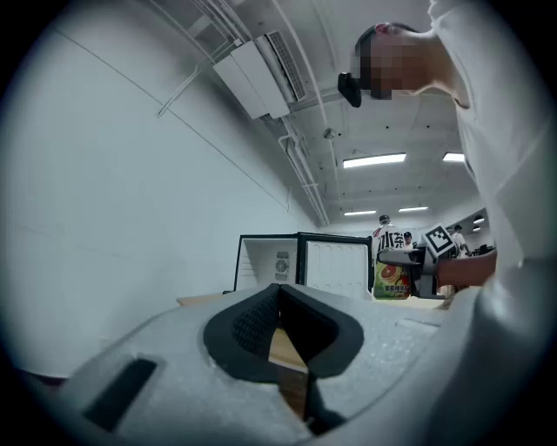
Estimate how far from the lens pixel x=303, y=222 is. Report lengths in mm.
3917 millimetres or so.
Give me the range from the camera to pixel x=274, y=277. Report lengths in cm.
Its depth is about 84.6 centimetres.
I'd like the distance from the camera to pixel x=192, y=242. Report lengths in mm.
987 millimetres, roughly.
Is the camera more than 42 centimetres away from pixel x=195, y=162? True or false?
True.
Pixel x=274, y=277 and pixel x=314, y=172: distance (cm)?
Estimated: 269.8 centimetres.
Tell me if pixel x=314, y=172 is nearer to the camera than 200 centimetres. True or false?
False.
